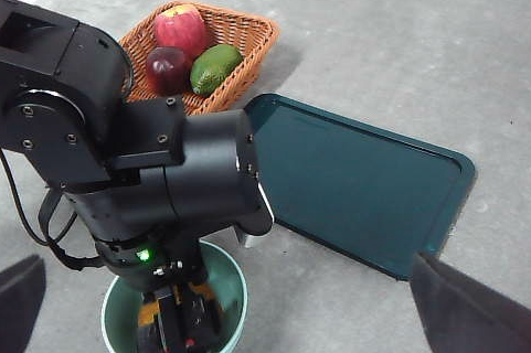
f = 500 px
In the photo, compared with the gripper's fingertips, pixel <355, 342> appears lower.
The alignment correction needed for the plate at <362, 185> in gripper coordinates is 14 centimetres right and 15 centimetres down.
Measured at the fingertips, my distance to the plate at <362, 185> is 42 centimetres.
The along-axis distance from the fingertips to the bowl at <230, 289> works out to 25 centimetres.
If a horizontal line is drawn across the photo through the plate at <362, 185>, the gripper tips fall below it.
